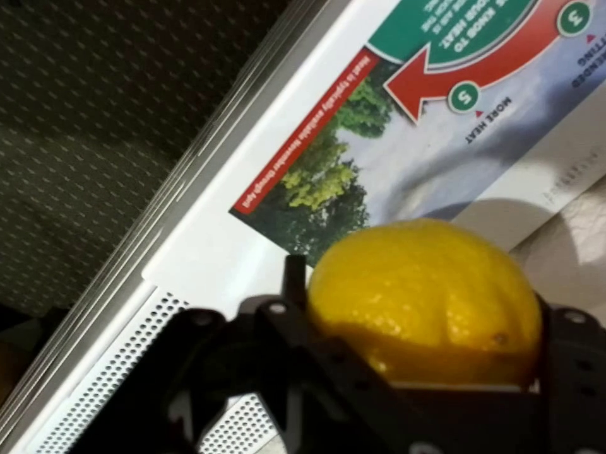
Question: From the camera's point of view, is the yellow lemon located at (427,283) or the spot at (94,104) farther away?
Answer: The spot at (94,104) is more distant.

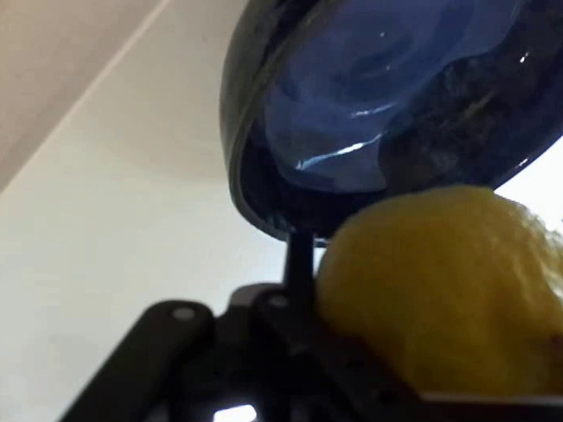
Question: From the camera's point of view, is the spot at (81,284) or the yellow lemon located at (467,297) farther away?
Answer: The spot at (81,284) is more distant.

